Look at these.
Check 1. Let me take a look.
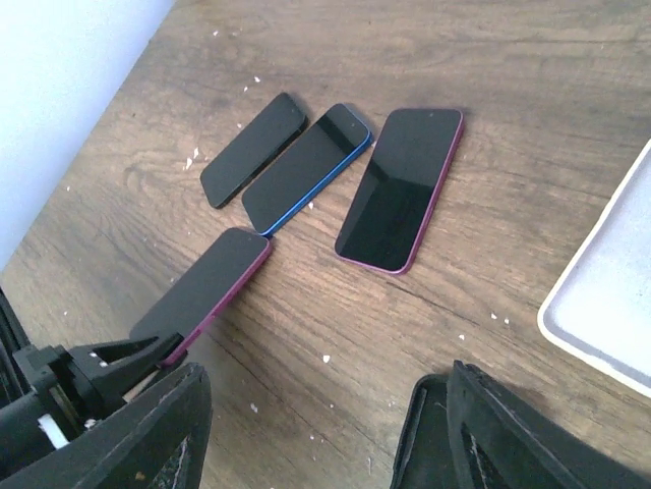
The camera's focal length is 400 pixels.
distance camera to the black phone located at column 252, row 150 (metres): 0.445
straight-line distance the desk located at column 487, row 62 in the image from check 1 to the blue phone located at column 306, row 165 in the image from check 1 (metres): 0.184
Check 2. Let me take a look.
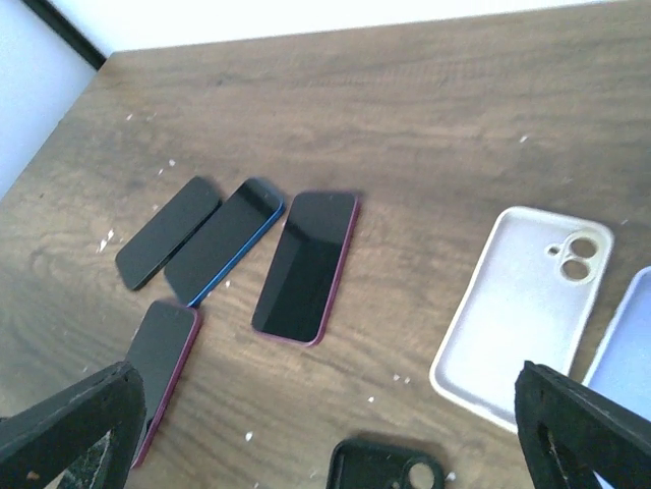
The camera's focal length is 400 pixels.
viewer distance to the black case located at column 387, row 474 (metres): 0.263
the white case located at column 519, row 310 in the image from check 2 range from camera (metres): 0.274
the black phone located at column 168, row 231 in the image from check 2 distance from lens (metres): 0.458
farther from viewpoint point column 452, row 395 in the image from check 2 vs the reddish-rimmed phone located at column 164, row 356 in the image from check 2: reddish-rimmed phone located at column 164, row 356 in the image from check 2
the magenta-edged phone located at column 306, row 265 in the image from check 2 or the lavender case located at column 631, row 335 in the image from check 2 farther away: magenta-edged phone
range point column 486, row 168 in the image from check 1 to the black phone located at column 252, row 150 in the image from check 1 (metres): 0.253
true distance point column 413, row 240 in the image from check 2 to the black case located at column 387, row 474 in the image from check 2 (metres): 0.177
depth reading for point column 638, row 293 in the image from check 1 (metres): 0.221
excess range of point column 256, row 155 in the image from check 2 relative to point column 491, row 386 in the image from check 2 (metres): 0.213
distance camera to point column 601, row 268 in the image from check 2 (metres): 0.264
